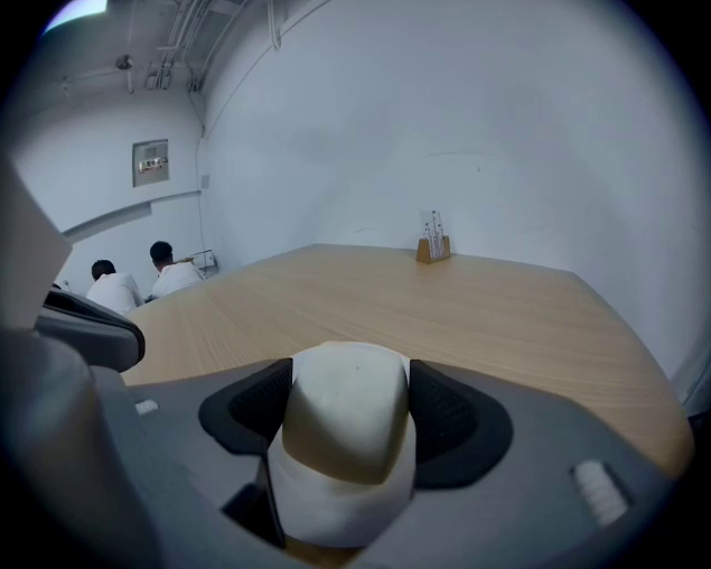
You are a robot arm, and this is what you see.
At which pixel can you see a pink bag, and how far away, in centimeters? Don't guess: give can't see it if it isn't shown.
can't see it
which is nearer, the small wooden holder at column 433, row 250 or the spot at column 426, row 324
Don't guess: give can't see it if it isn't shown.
The spot at column 426, row 324.
